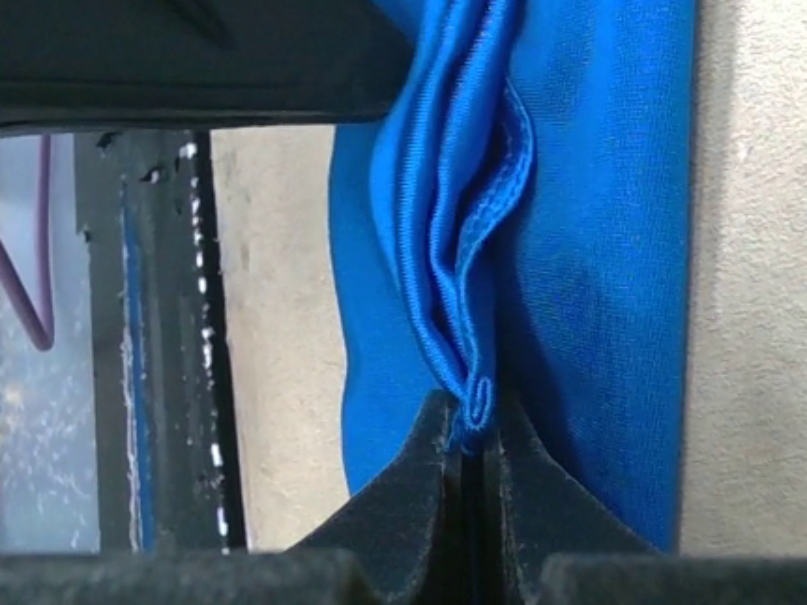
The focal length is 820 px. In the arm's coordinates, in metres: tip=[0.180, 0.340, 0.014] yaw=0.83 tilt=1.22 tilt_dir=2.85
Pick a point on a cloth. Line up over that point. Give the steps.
Cloth: at (512, 191)
Where the gripper would land: (509, 405)
Error right in the picture ≈ 0.014 m
Error up in the picture ≈ 0.036 m
Picture right, in the arm's axes = (cos(yaw), sin(yaw)) = (cos(0.83), sin(0.83)) = (0.675, 0.738)
Picture up, in the arm's axes = (-sin(yaw), cos(yaw)) = (-0.738, 0.675)
Move = error right × picture right + error up × picture up = 0.014 × (0.675, 0.738) + 0.036 × (-0.738, 0.675) = (-0.017, 0.035) m
Goal = tip + move = (0.180, 0.340) + (-0.017, 0.035) = (0.163, 0.375) m
Distance to move = √((-0.017)² + 0.035²) = 0.039 m
Lined up before the move (within 0.02 m)? 0.039 ≥ 0.02, so no
